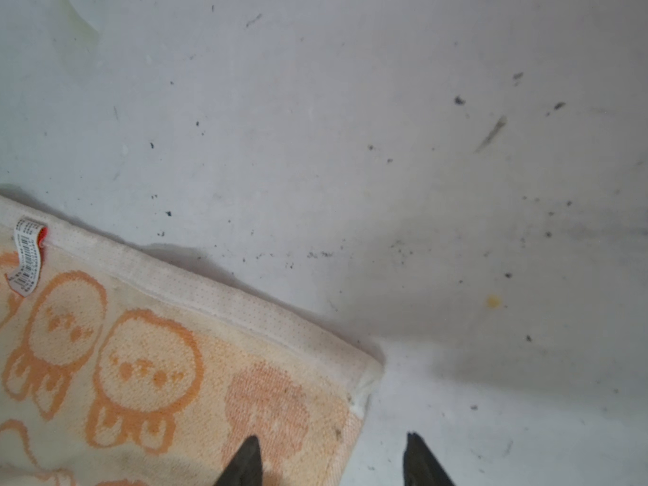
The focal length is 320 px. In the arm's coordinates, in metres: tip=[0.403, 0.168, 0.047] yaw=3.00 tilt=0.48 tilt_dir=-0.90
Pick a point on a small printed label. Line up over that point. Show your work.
Small printed label: at (29, 231)
Where the gripper would land: (359, 395)
Error right in the image: about -0.188 m
Error up in the image: about 0.058 m
Image right, in the arm's axes = (cos(yaw), sin(yaw)) = (cos(3.00), sin(3.00)) = (-0.990, 0.141)
Image up, in the arm's axes = (-sin(yaw), cos(yaw)) = (-0.141, -0.990)
Move = error right * image right + error up * image up = -0.188 * (-0.990, 0.141) + 0.058 * (-0.141, -0.990) = (0.178, -0.084) m
Goal = tip + move = (0.403, 0.168) + (0.178, -0.084) = (0.581, 0.084) m
Distance to move = sqrt(0.178^2 + (-0.084)^2) = 0.197 m
Already lined up (within 0.02 m)? 0.197 >= 0.02, so no
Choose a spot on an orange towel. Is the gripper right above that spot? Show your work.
Orange towel: at (120, 377)
Where the gripper would land: (359, 395)
Error right in the image: about -0.117 m
Error up in the image: about -0.008 m (as if seen from straight overhead; perspective puts the point's pixel above the landing spot)
Image right, in the arm's axes = (cos(yaw), sin(yaw)) = (cos(3.00), sin(3.00)) = (-0.990, 0.141)
Image up, in the arm's axes = (-sin(yaw), cos(yaw)) = (-0.141, -0.990)
Move = error right * image right + error up * image up = -0.117 * (-0.990, 0.141) + (-0.008) * (-0.141, -0.990) = (0.117, -0.009) m
Goal = tip + move = (0.403, 0.168) + (0.117, -0.009) = (0.520, 0.159) m
Distance to move = sqrt(0.117^2 + (-0.009)^2) = 0.117 m
Lined up (within 0.02 m)? 0.117 >= 0.02, so no
